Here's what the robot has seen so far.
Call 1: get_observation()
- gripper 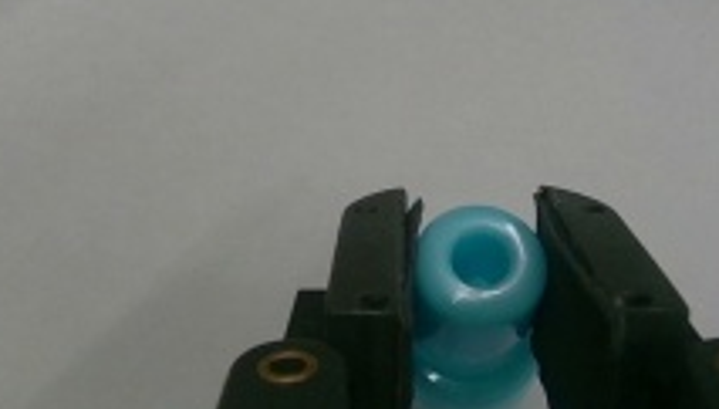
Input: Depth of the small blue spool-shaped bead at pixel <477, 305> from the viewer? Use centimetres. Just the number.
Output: 9
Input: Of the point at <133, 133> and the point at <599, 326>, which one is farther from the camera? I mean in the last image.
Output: point at <133, 133>
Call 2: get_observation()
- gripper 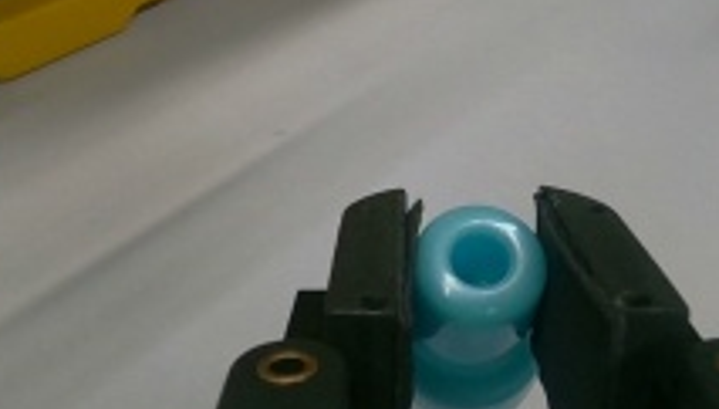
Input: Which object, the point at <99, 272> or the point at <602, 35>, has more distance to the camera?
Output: point at <602, 35>
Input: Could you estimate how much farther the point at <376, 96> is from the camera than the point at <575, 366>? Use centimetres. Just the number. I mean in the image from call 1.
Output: 8
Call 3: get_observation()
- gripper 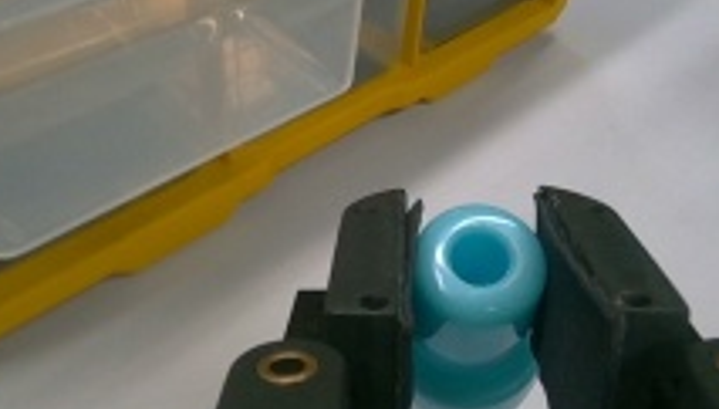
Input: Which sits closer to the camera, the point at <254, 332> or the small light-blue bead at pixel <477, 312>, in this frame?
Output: small light-blue bead at pixel <477, 312>
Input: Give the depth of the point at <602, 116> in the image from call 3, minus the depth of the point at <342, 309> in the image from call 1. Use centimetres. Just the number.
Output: 35
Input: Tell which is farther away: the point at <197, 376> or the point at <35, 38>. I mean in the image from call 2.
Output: point at <35, 38>
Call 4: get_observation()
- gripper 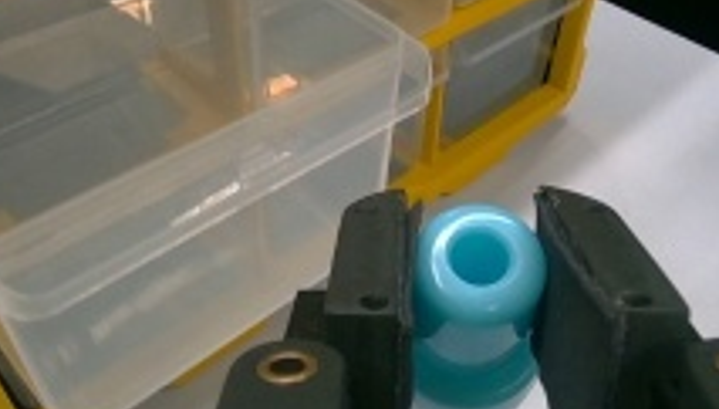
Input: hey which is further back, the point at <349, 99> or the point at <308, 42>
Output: point at <308, 42>
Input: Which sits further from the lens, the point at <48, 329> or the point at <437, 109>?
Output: point at <437, 109>
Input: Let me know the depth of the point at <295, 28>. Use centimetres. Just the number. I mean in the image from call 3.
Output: 19
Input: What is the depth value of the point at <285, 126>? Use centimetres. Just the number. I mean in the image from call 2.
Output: 27
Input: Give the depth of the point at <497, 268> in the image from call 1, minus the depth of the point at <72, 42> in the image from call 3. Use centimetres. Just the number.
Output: -7
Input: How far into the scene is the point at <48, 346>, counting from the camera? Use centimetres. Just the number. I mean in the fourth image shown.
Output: 17
